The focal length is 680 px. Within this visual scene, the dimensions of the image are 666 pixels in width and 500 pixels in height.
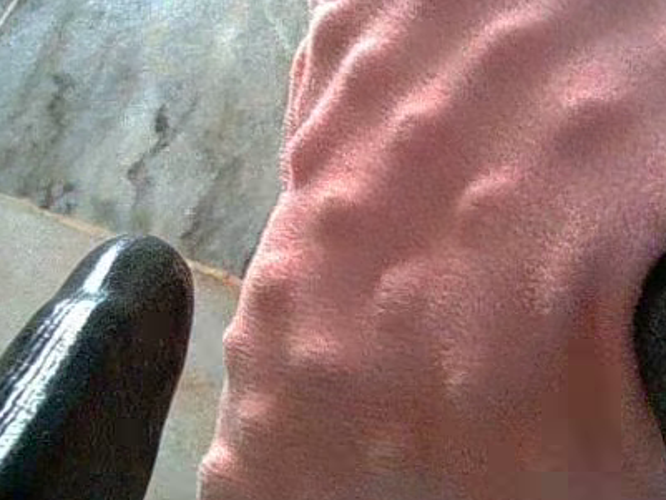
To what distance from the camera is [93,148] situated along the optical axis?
50.5 centimetres

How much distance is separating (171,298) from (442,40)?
60 mm

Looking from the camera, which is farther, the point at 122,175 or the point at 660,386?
the point at 122,175

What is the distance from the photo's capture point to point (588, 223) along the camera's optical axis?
0.301ft

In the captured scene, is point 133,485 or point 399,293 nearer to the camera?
point 133,485

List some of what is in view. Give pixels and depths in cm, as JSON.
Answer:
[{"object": "pillow", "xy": [523, 165], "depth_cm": 9.8}]

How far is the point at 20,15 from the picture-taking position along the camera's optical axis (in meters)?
0.544

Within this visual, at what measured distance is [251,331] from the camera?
110 mm

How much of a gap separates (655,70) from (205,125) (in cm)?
44.5

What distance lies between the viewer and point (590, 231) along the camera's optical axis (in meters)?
0.091

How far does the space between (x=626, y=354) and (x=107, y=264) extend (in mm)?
71

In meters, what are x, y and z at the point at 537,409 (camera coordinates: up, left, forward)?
(-0.023, -0.029, 0.096)

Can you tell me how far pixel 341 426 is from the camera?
10.4cm

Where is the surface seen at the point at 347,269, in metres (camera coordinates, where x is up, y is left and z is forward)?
(-0.003, -0.002, 0.107)

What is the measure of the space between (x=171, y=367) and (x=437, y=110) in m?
0.056

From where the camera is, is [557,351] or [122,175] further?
[122,175]

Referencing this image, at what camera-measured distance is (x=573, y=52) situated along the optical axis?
10.2 centimetres

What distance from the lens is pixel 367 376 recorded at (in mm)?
101
